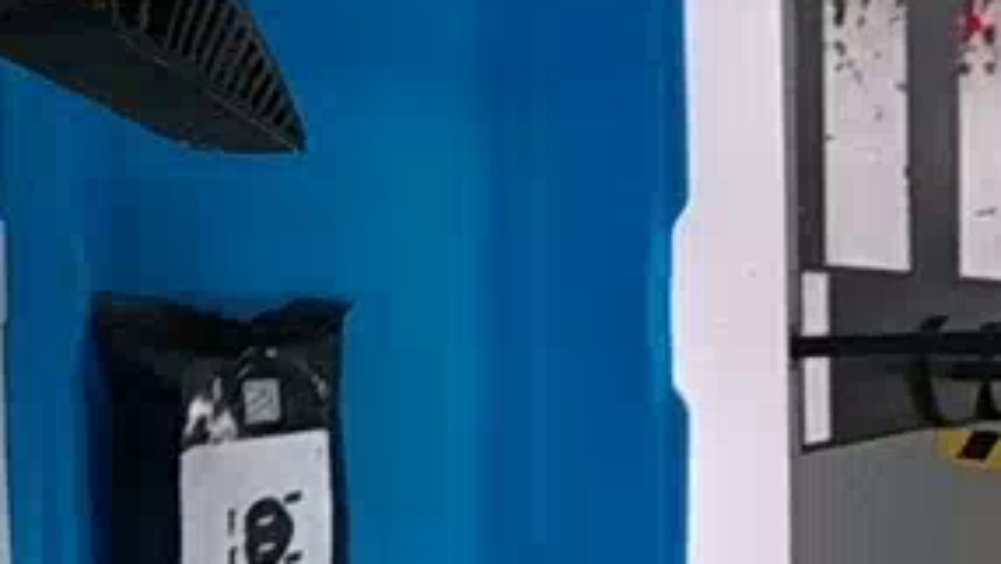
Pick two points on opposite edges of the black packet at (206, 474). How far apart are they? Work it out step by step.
Real span: about 8.0 cm
Edge pixels: (103, 474), (344, 474)
Apparent span = 344 - 103 = 241 px
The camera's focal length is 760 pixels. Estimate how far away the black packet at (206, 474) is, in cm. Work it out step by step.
Depth = focal length * real span / apparent span = 760 * 8.0 / 241 = 25.2 cm
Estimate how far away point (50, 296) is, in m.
0.197
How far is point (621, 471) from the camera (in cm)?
34.3
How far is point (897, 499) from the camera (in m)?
2.080
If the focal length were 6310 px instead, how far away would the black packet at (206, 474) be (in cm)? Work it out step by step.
Depth = focal length * real span / apparent span = 6310 * 8.0 / 241 = 209.5 cm
